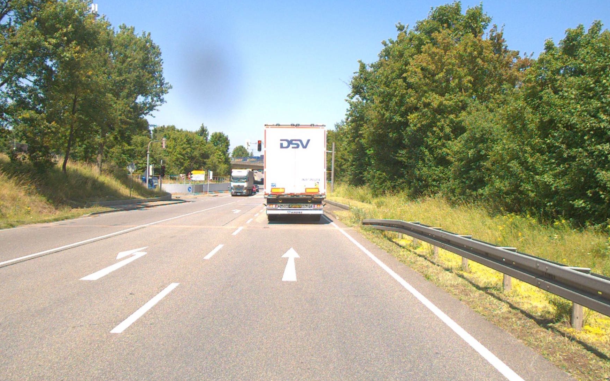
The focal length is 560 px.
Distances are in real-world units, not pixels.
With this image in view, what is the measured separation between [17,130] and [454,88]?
21685mm

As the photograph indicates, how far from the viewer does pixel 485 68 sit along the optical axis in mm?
28722

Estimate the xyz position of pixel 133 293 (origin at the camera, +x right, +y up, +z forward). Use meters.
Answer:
(-2.42, -1.38, 7.95)

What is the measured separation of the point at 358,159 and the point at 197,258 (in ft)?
136

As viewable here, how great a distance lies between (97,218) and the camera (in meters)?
25.8

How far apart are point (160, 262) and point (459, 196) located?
14.9 metres

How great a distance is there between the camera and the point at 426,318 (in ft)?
21.8

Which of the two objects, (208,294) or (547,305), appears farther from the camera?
(208,294)

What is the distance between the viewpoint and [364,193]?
41707 millimetres

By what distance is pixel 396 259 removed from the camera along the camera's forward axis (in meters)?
12.0

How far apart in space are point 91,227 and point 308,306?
48.8 feet

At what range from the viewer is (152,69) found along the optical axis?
165 feet

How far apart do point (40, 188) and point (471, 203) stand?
80.6 ft

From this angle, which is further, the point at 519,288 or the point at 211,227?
the point at 211,227

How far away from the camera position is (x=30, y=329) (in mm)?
6015

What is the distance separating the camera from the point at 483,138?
21.4 meters

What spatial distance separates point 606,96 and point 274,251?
808cm

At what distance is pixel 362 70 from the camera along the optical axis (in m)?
50.8

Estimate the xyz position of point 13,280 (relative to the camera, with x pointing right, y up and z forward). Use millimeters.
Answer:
(-4569, -1344, 8861)

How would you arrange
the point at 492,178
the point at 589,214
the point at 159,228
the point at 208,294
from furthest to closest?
the point at 159,228 → the point at 492,178 → the point at 589,214 → the point at 208,294

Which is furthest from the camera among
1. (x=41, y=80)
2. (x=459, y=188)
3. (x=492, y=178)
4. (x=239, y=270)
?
(x=41, y=80)

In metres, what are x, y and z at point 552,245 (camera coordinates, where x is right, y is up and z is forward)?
(5.52, -1.16, 12.51)

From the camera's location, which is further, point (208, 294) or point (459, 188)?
point (459, 188)
